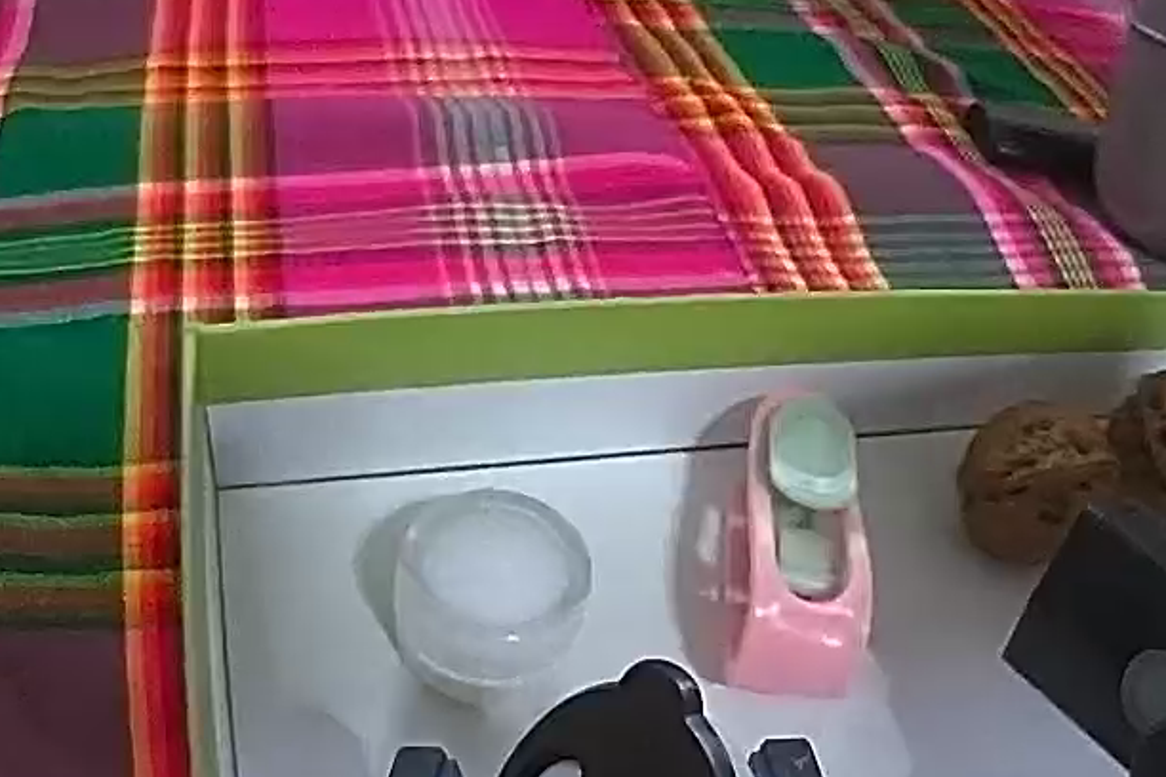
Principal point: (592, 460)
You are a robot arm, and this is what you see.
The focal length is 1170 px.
Question: quick one: x, y, z of the pink tape dispenser from the camera in centimeters? axes x right, y up, z backward.
Answer: 2.6, -1.2, -16.8

